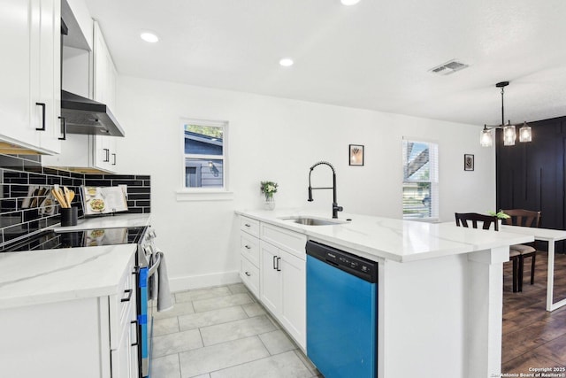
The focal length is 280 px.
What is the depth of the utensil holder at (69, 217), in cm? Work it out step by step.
Endpoints: (68, 207), (68, 226)
Actual size ≈ 14.1 cm
Apparent size = 226 - 207 = 19 px
Distance = focal length × actual size / apparent size = 280 × 14.1 / 19 = 207.8 cm
